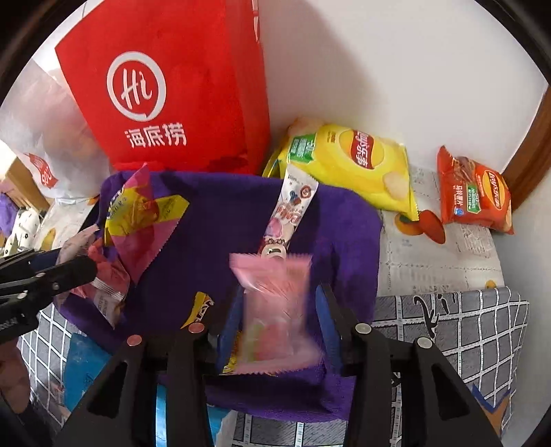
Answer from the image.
* **range to point 419,108:** 20.4 cm
* **point 258,102 to point 245,176 dist:** 8.5 cm
* **point 396,334 distance to camera:** 15.2 cm
